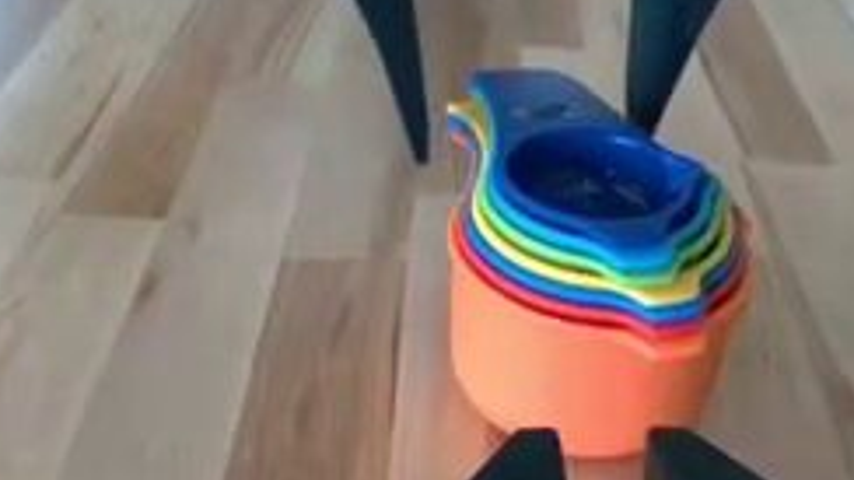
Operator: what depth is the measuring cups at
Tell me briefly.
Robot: Looks like 28.5 cm.
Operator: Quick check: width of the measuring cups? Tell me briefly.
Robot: Maybe 8.1 cm.
